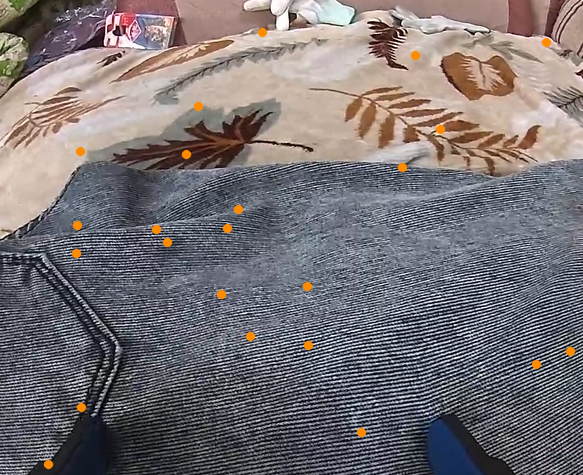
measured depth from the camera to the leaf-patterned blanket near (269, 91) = 0.30 meters
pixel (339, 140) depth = 0.23 meters
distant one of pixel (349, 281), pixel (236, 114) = Pixel (236, 114)
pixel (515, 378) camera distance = 0.10 meters
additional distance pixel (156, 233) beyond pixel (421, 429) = 0.06 meters
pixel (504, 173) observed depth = 0.20 meters
